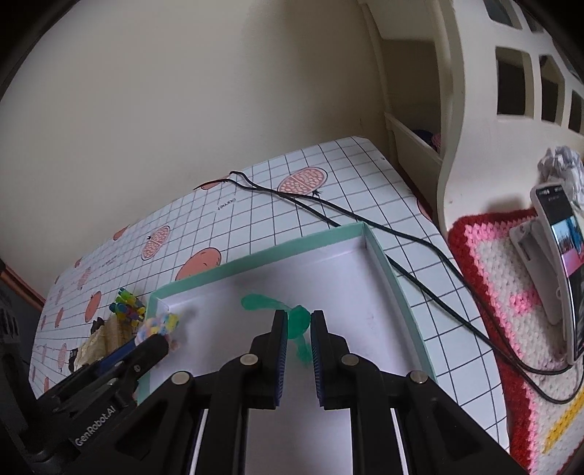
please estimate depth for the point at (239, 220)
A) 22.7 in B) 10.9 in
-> B
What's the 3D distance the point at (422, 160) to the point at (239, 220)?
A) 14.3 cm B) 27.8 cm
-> B
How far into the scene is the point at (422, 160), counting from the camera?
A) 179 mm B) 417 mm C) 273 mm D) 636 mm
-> C
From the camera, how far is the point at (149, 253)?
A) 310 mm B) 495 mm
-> A
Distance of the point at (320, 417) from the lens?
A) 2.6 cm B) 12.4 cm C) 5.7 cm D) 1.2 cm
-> B
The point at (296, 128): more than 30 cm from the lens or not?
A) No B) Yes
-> B
